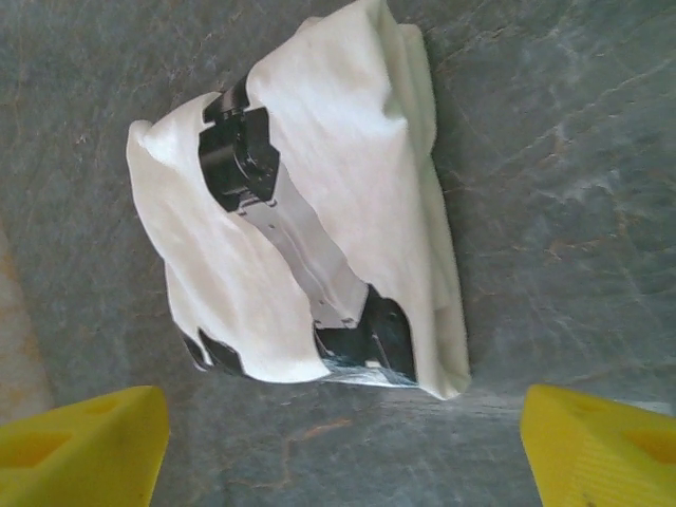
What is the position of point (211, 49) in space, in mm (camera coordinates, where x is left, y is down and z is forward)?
(99, -153, 312)

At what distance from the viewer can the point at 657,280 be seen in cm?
18.7

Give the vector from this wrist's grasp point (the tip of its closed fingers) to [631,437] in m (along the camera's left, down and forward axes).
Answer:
(-0.049, -0.003, -0.023)

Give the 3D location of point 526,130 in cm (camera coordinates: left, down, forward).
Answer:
(-9.2, -6.0, 20.5)

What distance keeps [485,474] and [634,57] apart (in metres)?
0.24

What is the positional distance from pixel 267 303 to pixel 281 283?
0.02m

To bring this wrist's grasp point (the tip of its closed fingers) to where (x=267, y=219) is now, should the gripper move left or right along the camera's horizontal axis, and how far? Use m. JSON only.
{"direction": "left", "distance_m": 0.046}

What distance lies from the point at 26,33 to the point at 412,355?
1.811ft

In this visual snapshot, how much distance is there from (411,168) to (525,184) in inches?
2.39

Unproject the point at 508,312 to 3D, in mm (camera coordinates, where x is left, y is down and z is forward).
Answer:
(-91, 34, 226)

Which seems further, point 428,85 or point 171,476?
point 171,476

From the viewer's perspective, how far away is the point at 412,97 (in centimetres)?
20.0

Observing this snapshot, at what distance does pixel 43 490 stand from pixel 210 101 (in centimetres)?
22.9

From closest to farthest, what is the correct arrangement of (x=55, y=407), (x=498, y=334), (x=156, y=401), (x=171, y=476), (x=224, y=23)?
(x=156, y=401) → (x=498, y=334) → (x=224, y=23) → (x=171, y=476) → (x=55, y=407)

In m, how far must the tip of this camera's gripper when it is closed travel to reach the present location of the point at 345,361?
0.15

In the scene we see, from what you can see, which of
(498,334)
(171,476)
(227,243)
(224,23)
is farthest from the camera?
(171,476)

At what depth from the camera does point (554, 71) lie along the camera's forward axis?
19.4 centimetres

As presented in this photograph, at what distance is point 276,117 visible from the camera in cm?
22.4

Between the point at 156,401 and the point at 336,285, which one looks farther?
the point at 336,285

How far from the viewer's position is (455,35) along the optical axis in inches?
8.49

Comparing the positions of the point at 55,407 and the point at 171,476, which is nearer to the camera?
the point at 171,476

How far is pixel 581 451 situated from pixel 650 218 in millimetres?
156

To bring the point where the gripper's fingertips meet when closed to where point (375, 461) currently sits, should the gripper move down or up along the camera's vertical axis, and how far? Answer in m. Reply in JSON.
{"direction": "down", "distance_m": 0.118}

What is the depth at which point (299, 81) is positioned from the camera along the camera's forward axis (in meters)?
0.21

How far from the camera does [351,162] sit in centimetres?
21.4

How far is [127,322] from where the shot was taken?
45.9 centimetres

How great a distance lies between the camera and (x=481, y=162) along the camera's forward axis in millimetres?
220
